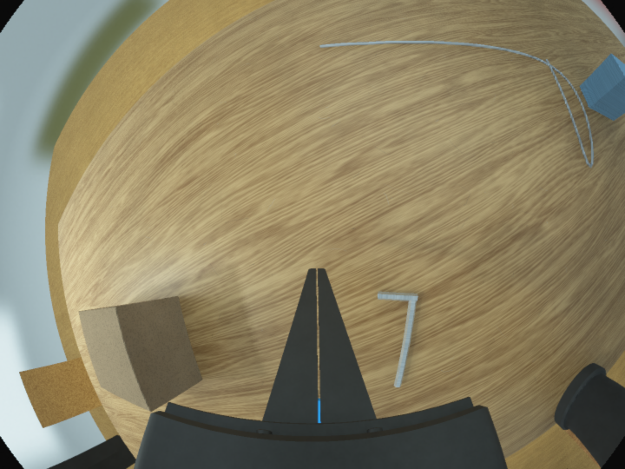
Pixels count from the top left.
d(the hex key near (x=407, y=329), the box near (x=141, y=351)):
9.2 in.
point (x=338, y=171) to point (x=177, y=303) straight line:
8.5 in.
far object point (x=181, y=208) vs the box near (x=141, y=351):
Point (x=181, y=208).
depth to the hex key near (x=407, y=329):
6.3 in.
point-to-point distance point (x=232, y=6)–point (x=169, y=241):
87.9 in.
